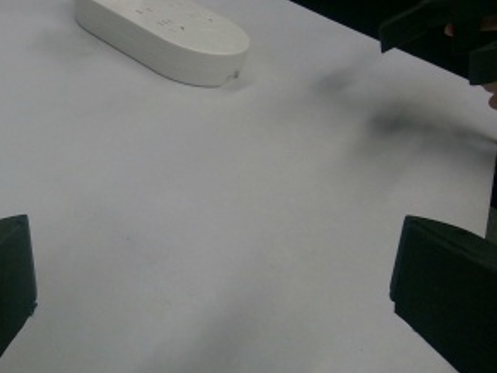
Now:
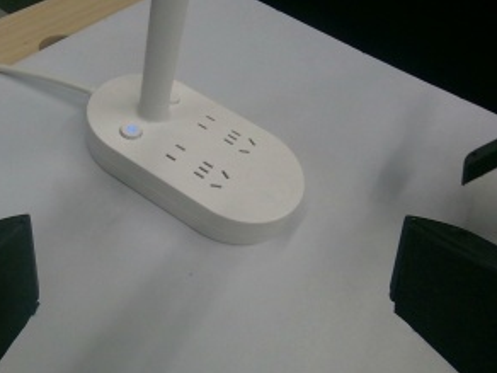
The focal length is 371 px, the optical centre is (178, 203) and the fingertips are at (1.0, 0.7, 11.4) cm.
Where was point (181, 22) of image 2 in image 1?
out of view
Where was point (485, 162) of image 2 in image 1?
[401, 32]
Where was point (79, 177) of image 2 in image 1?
[62, 29]
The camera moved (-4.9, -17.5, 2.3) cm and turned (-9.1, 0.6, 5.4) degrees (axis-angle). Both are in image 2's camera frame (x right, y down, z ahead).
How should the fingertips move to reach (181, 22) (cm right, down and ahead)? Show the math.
In image 1: out of view, so can't triangulate
Depth ≈ 22.3 cm
Right of the camera = (x − centre x) × depth ÷ focal length = (181 − 178) × 22.3 ÷ 371 = 0.2 cm
Down from the camera = (y − centre y) × depth ÷ focal length = (22 − 203) × 22.3 ÷ 371 = -10.9 cm
Offset = (right, down, depth) − fingertips = (0.2, -10.9, 22.3) − (1.0, 0.7, 11.4) = (-0.8, -11.6, 10.9) cm
Would the fingertips close on that exact spot? no
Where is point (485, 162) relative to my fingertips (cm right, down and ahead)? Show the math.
In image 1: (401, 32)
Lens distortion: small
Corrected for the turn = (401, 32) rotated by (9.1, -0.6, -5.4) degrees = (396, -67)
Shift in y = -67 − 162 = -229 px
Pixels from centre = -67 − 203 = -270 px
Depth = (focal length × move down − pixels from centre × move ahead) ÷ shift = (371 × (-17.5) − (-270) × 2.3) ÷ (-229) = (-6492.5 − (-621)) ÷ (-229) = -5871.5 ÷ (-229) = 25.6 cm
Right of the camera ≈ 21.5 cm
Down from the camera ≈ -2.8 cm
Offset = (right, down, depth) − fingertips = (21.5, -2.8, 25.6) − (1.0, 0.7, 11.4) = (20.5, -3.5, 14.2) cm
Would the fingertips close on that exact spot? no
